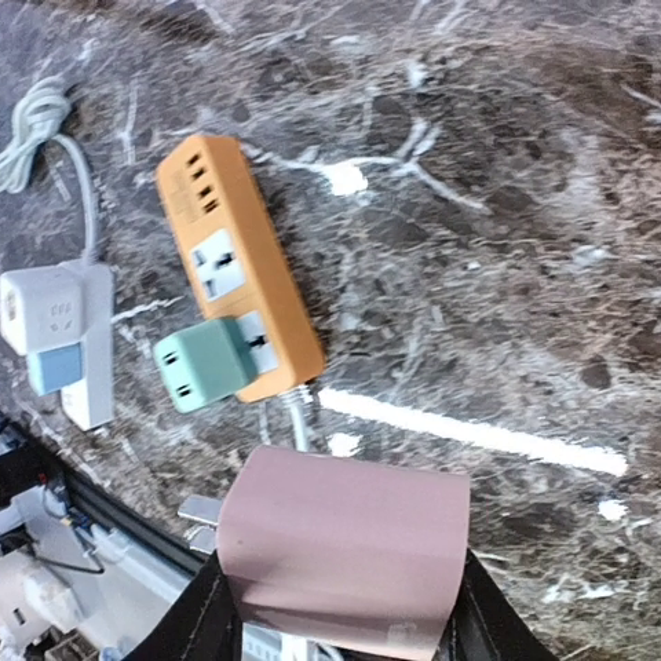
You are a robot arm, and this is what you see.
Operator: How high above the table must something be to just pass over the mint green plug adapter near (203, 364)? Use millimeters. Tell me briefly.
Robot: It reaches 76 millimeters.
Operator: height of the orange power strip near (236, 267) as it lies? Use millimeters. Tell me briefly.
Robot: Its top is 31 millimeters up.
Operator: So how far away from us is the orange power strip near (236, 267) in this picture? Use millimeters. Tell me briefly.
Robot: 254 millimeters, roughly.
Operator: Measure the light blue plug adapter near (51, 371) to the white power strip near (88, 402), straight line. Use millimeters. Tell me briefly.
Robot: They're about 58 millimeters apart.
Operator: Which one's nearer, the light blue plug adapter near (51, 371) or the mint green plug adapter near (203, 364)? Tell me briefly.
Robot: That's the mint green plug adapter.
